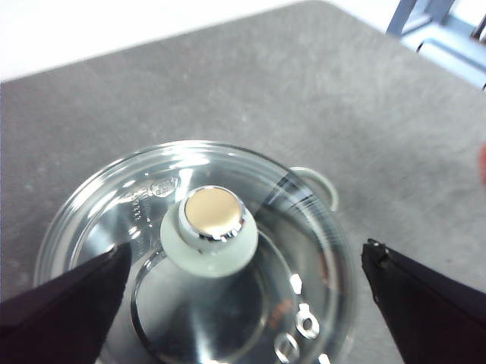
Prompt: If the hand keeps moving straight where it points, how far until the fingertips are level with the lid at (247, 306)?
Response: 18 centimeters.

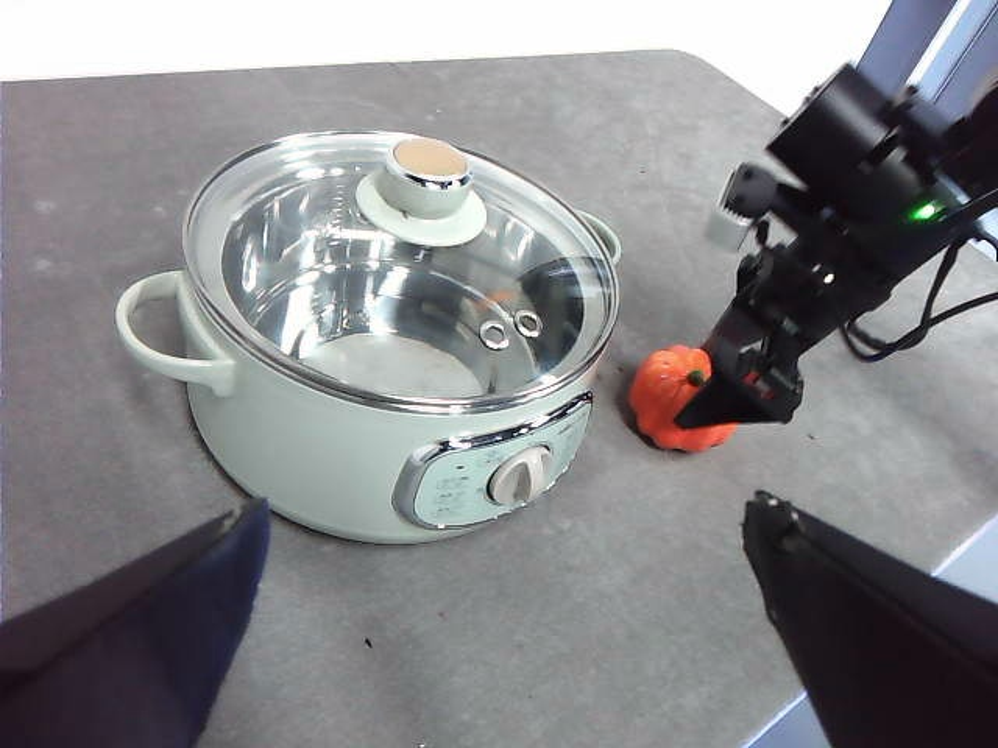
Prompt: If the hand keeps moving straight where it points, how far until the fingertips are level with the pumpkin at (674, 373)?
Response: 36 centimeters.

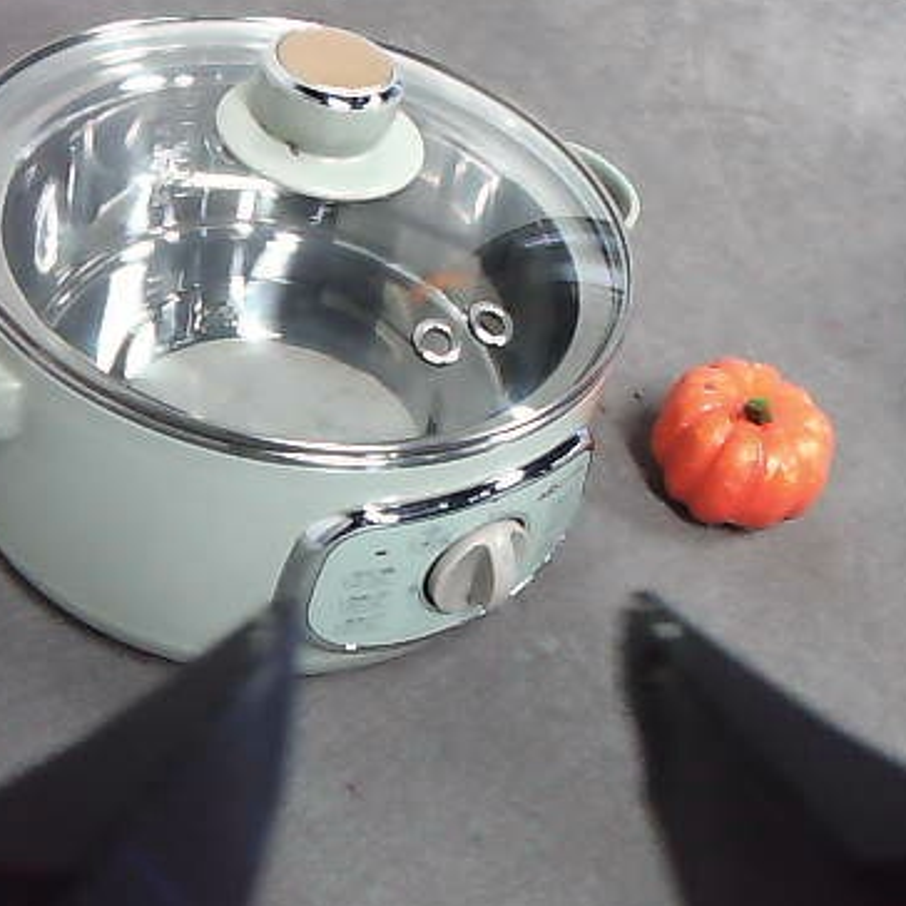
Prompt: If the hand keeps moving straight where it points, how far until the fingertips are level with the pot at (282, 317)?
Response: 39 centimeters.

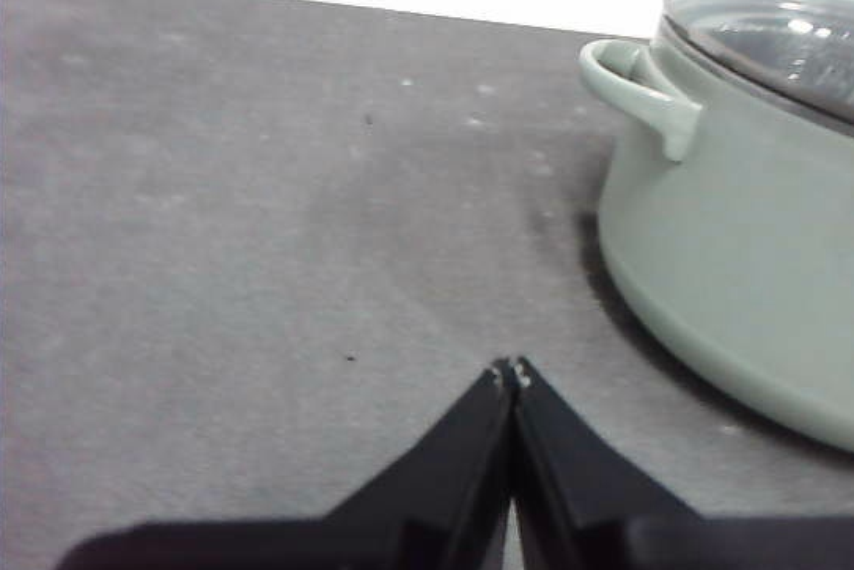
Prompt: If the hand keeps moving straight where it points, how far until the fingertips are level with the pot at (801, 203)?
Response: 12 centimeters.

